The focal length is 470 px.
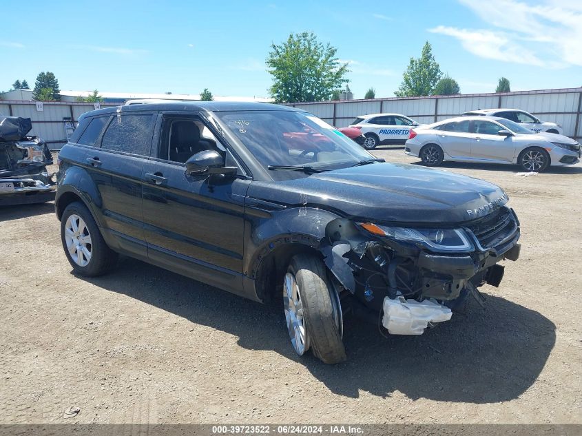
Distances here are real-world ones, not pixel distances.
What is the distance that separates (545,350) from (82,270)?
448cm

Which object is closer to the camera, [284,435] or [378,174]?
[284,435]

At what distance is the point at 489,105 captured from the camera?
77.0 feet

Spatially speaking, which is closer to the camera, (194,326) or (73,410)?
(73,410)

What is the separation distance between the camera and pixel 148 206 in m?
4.31

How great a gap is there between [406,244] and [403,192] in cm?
47

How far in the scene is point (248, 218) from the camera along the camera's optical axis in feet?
11.7

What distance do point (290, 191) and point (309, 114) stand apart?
1.81 meters

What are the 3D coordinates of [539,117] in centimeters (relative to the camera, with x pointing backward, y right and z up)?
(-2189, 1148, 464)

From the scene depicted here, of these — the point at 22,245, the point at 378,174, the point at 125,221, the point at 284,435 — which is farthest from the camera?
the point at 22,245

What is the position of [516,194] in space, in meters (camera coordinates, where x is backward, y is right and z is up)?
(-9.79, 4.66, 0.48)

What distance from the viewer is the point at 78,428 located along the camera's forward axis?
274 cm

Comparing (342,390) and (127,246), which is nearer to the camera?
(342,390)

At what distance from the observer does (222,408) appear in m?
2.92

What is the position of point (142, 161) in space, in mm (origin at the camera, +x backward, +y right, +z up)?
(-4426, -1382, 527)

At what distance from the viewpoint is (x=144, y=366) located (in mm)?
3406

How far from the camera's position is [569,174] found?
12828mm

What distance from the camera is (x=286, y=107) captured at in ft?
16.0

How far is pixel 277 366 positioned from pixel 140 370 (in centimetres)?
96

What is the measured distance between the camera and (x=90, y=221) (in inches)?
195

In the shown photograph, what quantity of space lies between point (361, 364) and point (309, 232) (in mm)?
1037

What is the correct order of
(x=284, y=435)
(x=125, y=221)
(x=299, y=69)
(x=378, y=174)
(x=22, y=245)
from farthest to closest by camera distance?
(x=299, y=69), (x=22, y=245), (x=125, y=221), (x=378, y=174), (x=284, y=435)

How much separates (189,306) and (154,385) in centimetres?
127
